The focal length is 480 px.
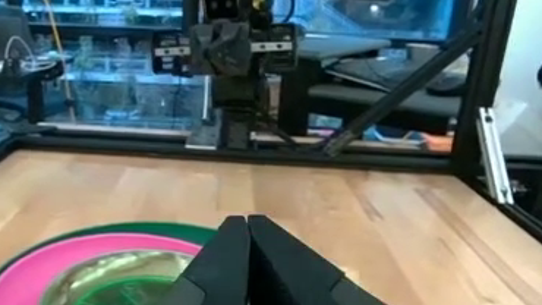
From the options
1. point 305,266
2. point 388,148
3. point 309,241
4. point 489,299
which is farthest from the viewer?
point 388,148

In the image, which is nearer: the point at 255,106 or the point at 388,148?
the point at 255,106

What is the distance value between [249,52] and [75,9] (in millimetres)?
3028

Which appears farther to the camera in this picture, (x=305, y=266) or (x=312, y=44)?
(x=312, y=44)

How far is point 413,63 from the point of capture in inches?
49.03

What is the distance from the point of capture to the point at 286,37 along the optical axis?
0.587 metres

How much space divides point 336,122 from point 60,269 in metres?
0.826

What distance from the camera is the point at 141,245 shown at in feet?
1.231

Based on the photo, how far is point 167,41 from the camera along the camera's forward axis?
592mm

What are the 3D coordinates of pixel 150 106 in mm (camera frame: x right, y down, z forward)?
(-868, -330, 3306)

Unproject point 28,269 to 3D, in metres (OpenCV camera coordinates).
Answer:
(-0.168, 0.081, 0.308)

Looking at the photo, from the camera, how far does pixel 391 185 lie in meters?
0.735

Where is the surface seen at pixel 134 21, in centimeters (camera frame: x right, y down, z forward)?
(-95.9, -91.7, 320.5)

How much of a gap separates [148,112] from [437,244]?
2.969m

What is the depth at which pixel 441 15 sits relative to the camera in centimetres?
338.6

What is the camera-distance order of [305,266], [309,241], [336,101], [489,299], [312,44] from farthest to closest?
[312,44] > [336,101] > [309,241] > [489,299] > [305,266]

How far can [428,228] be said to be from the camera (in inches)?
23.88

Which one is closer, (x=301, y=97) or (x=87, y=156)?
(x=87, y=156)

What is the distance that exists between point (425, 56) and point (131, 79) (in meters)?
2.407

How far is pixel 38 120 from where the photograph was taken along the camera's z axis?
216.3 cm

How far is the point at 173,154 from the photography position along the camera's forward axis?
75.9 cm

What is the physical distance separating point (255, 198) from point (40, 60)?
72.45 inches

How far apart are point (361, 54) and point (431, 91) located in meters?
0.240
